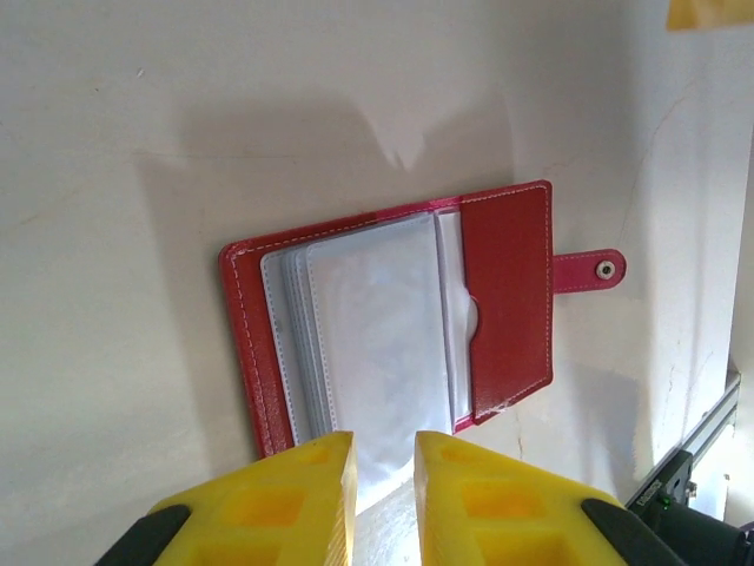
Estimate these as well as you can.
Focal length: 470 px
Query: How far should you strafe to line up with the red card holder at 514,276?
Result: Right by 5.9 centimetres
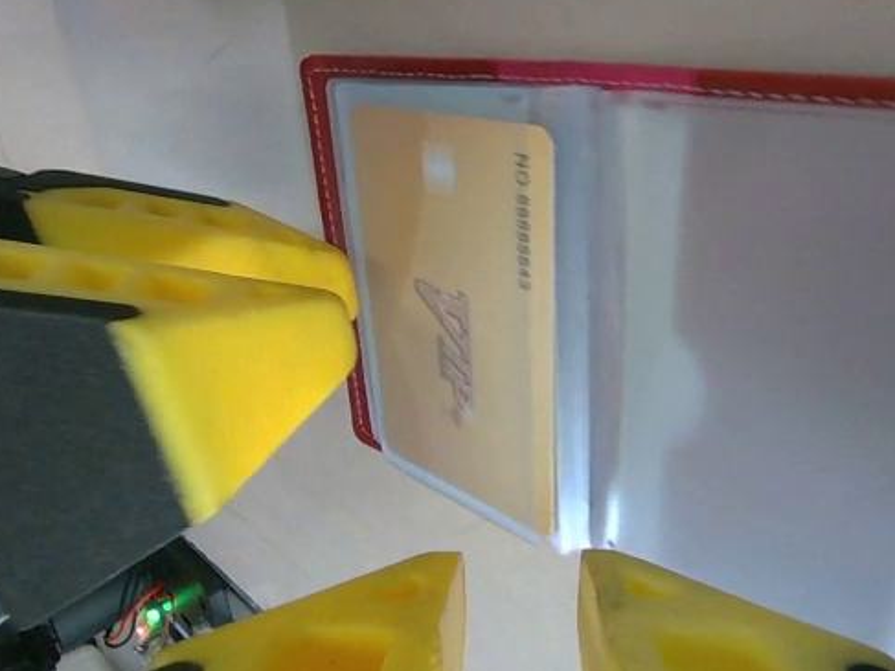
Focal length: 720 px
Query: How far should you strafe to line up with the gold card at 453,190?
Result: Left by 1.3 centimetres
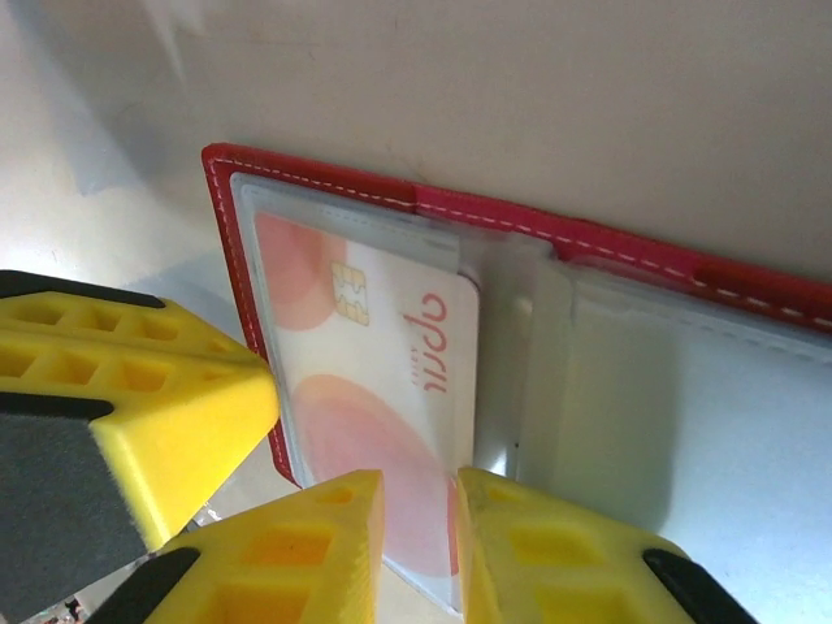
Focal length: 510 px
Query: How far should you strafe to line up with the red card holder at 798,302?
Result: Right by 3.8 centimetres
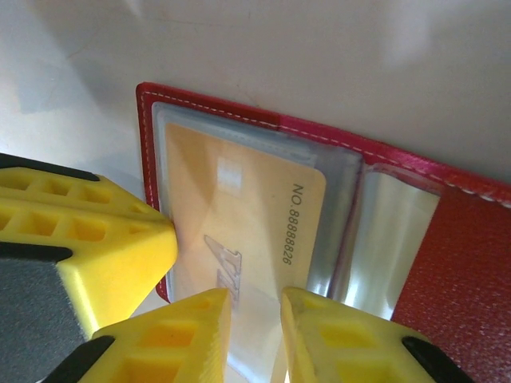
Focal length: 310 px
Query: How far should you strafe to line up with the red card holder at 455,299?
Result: Right by 4.2 centimetres
